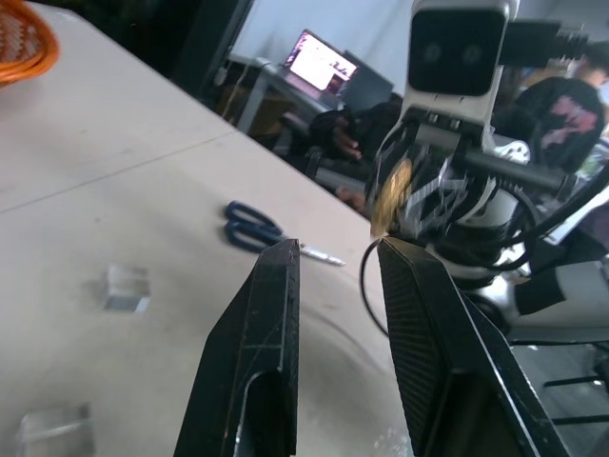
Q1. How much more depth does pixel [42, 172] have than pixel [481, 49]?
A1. About 16.7 cm

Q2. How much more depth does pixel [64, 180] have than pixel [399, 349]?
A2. About 25.8 cm

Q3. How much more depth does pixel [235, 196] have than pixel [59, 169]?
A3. About 14.3 cm

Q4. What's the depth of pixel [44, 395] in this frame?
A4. About 20.1 cm

